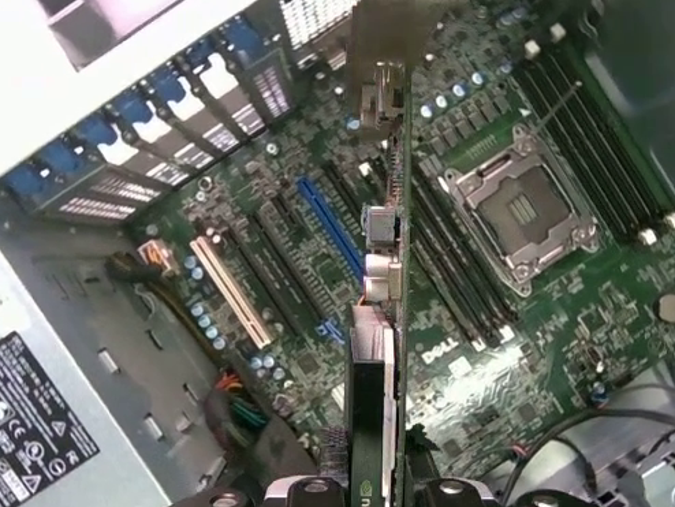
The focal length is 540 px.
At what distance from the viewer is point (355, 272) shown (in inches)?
14.66

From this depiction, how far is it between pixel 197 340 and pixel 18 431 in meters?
0.150

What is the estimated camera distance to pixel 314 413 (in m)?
0.375

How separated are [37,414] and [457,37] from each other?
13.18 inches

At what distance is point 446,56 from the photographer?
0.372 meters

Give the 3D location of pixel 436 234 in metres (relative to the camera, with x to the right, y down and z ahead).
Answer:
(0.068, -0.013, 0.368)

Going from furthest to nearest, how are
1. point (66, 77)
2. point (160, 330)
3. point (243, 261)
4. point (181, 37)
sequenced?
point (66, 77) > point (243, 261) > point (160, 330) > point (181, 37)

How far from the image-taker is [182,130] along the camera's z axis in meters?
0.292

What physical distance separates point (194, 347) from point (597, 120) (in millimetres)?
314

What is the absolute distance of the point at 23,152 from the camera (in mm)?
227

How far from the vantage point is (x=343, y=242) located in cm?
36.7

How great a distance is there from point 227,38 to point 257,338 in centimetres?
18.9

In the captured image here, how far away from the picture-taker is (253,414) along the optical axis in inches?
13.61

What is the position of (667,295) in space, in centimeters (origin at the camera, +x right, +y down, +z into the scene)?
(22.9, 2.9, 36.5)

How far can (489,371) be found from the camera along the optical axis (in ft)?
1.219

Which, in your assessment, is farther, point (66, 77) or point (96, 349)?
point (66, 77)

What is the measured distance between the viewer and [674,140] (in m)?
0.332

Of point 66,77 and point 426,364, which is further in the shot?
point 66,77

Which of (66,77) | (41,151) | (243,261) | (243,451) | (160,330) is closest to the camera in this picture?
(41,151)

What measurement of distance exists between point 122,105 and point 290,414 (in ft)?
0.750

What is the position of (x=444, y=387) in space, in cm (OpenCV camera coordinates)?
(7.5, 9.4, 37.3)

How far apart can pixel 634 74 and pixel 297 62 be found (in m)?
0.211

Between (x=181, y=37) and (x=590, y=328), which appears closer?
(x=181, y=37)
